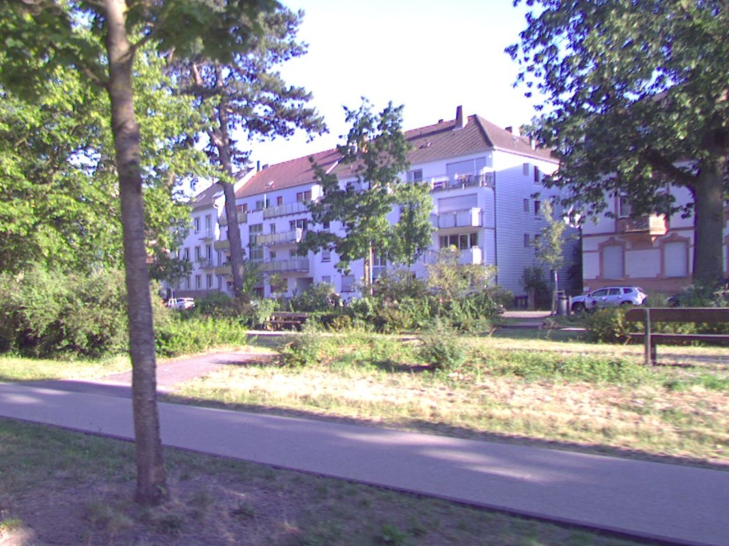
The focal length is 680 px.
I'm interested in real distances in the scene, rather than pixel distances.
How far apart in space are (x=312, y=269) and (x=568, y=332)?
4474 cm

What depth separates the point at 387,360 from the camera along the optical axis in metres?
11.3

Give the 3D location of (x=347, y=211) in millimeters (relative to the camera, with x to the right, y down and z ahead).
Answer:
(-1206, -3934, 45270)

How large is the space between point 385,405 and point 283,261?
59203 mm

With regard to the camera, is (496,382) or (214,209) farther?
(214,209)

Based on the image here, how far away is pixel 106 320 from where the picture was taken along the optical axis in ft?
43.1

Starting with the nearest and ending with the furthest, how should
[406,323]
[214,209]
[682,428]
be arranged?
[682,428]
[406,323]
[214,209]

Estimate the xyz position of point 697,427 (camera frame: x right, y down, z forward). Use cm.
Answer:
(303, 140, 682)

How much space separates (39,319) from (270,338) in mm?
14916

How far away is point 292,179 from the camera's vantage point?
7018cm

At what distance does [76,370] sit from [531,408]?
8.82m

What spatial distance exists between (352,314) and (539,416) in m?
20.7

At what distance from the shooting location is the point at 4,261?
18077 mm

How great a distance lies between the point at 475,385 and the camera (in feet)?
29.3

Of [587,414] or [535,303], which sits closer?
[587,414]

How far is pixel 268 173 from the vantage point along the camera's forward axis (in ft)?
253

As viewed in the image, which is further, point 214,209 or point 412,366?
point 214,209

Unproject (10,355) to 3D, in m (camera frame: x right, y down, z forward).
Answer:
(-8.24, 1.86, 14.85)

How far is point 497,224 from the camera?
176 feet

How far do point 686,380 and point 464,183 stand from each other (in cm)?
4653

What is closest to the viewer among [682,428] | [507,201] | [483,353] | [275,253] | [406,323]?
[682,428]

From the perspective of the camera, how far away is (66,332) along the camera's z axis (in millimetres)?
14123

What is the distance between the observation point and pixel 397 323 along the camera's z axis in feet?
85.8
